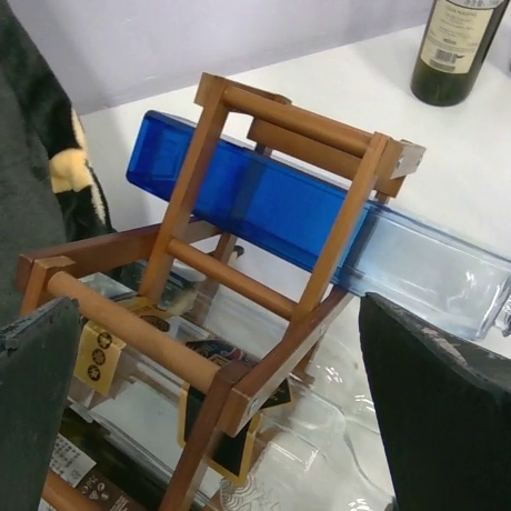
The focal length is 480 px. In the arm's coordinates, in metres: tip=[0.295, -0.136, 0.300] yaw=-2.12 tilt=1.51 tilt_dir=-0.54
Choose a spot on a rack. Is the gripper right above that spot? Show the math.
Rack: pixel (359, 154)
Where the gripper would land: (230, 370)
Gap right in the picture ~ 0.072 m
Gap up in the picture ~ 0.123 m
Picture right, in the arm's axes = (cos(yaw), sin(yaw)) = (cos(-2.12), sin(-2.12)) = (-0.522, -0.853)
Picture up, in the arm's axes = (-sin(yaw), cos(yaw)) = (0.853, -0.522)
Move = gap right * picture right + gap up * picture up = 0.072 * (-0.522, -0.853) + 0.123 * (0.853, -0.522) = (0.067, -0.126) m
Goal = tip + move = (0.295, -0.136) + (0.067, -0.126) = (0.362, -0.262) m
Distance to move = sqrt(0.067**2 + (-0.126)**2) = 0.143 m
Lined up (within 0.02 m)? 0.143 >= 0.02, so no
